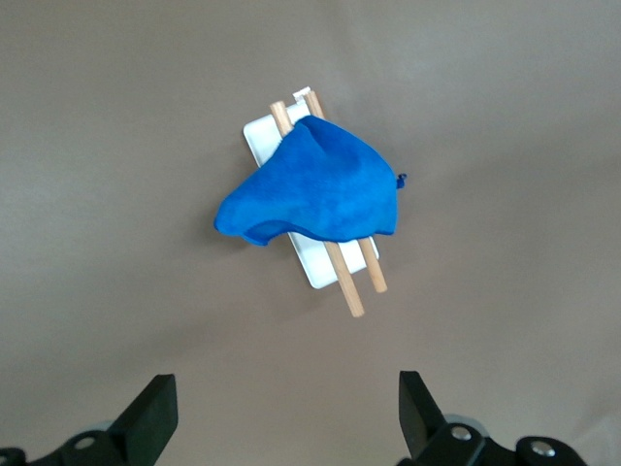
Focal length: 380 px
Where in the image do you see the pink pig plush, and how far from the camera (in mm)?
I can't spot any pink pig plush.
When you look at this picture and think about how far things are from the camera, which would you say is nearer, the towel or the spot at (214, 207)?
The towel is nearer the lens.
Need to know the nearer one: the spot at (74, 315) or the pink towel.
This photo doesn't show any pink towel.
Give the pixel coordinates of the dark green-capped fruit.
I can't see the dark green-capped fruit here.
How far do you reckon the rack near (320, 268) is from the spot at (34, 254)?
362mm or so.
